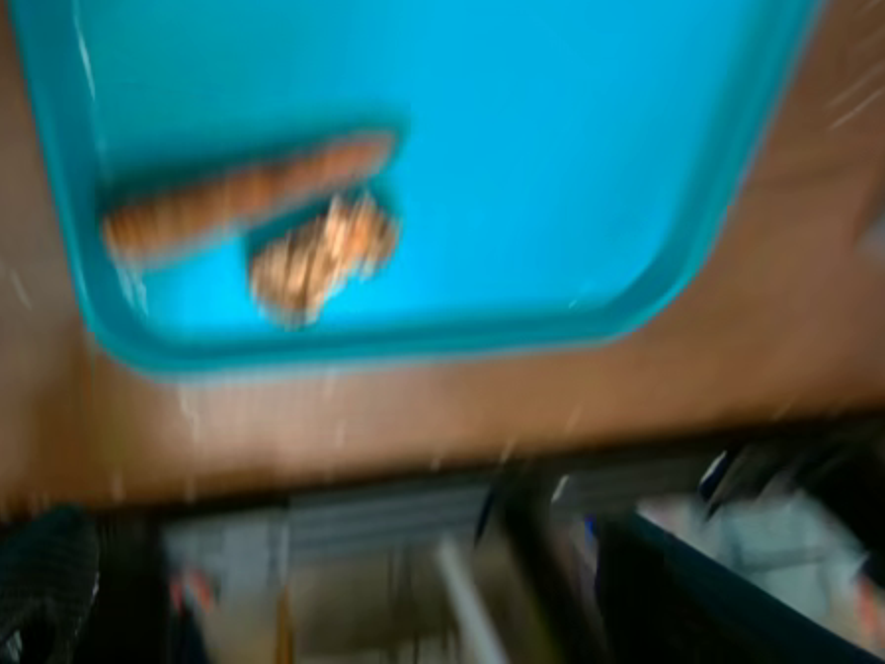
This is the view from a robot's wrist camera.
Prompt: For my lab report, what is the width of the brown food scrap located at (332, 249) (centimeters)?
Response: 3.1

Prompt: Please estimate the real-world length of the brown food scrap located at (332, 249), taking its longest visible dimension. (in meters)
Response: 0.065

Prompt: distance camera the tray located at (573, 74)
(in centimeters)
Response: 27.1

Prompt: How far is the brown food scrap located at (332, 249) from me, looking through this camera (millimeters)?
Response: 274

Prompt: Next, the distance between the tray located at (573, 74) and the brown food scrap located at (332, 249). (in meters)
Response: 0.126

